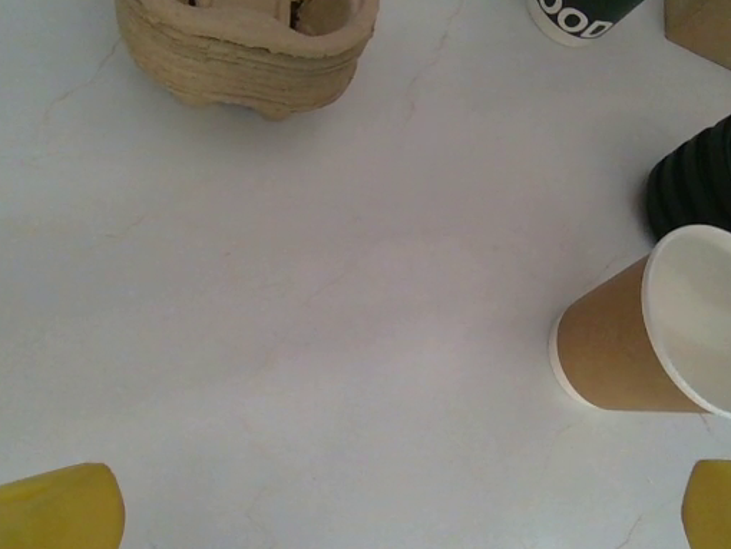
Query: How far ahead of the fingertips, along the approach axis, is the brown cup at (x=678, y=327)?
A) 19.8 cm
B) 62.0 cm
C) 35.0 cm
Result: A)
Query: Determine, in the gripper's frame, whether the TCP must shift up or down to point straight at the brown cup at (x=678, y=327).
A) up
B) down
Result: B)
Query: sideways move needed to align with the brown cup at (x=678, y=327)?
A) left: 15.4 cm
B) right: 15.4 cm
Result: B)
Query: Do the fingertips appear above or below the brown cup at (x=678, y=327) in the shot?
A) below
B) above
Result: A)
